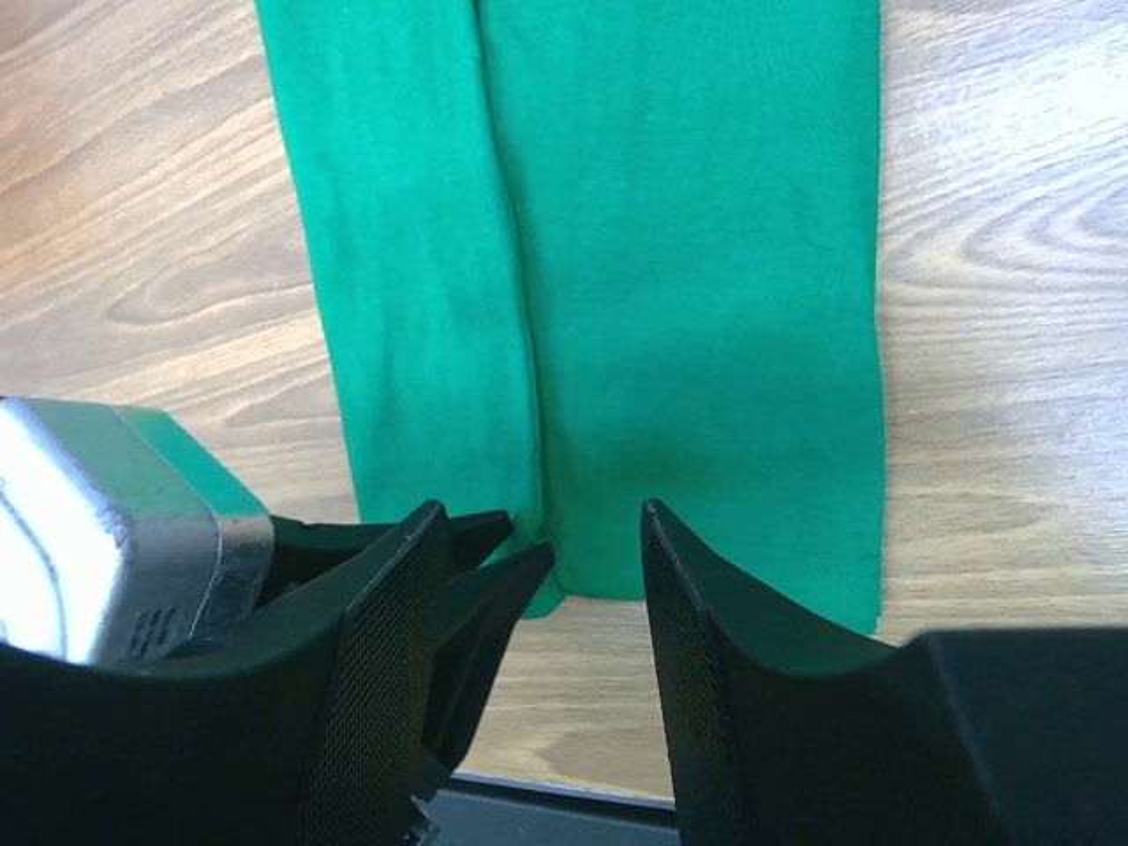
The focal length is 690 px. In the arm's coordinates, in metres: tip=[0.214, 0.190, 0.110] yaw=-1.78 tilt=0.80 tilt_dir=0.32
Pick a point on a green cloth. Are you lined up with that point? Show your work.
Green cloth: pixel (589, 215)
Going straight down, the gripper lands at: (680, 432)
Gap right in the image ~ -0.031 m
Gap up in the image ~ 0.071 m
Image right, in the arm's axes = (cos(yaw), sin(yaw)) = (cos(-1.78), sin(-1.78)) = (-0.208, -0.978)
Image up, in the arm's axes = (-sin(yaw), cos(yaw)) = (0.978, -0.208)
Move = gap right * image right + gap up * image up = -0.031 * (-0.208, -0.978) + 0.071 * (0.978, -0.208) = (0.076, 0.016) m
Goal = tip + move = (0.214, 0.190) + (0.076, 0.016) = (0.290, 0.206) m
Length of the move = sqrt(0.076**2 + 0.016**2) = 0.078 m
Lined up (within 0.02 m)? 0.078 >= 0.02, so no
